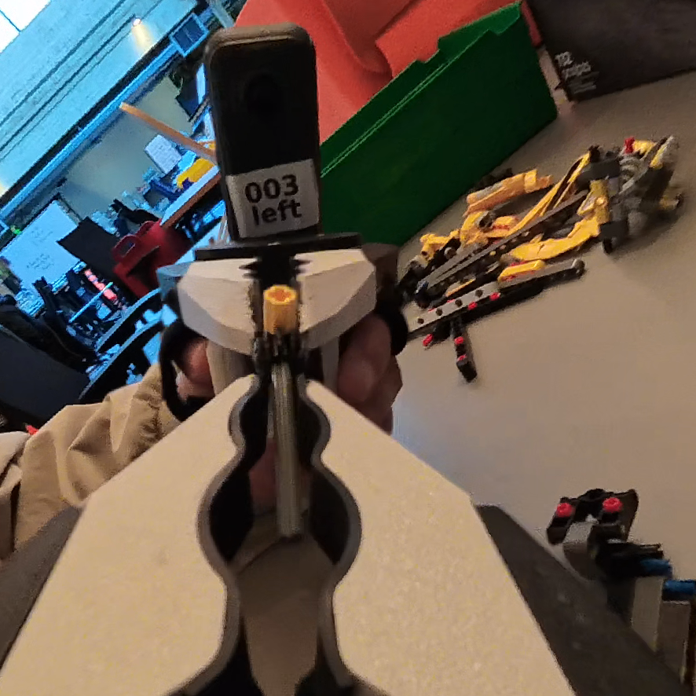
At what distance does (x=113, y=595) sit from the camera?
0.242 ft

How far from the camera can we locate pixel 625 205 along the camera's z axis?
379mm

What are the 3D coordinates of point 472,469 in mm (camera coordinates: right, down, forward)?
(59, 62, 312)

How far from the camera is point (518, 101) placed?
636 millimetres

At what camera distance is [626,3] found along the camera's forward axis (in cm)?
53.6

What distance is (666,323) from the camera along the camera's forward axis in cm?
31.3

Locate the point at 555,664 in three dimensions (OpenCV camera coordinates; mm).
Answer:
(23, 36, 69)

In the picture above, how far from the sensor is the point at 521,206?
1.763 ft

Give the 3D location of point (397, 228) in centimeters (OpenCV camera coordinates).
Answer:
(4.3, -10.8, 64.8)

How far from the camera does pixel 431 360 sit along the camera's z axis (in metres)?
0.429

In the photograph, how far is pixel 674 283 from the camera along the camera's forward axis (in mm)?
336

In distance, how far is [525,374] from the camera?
350mm
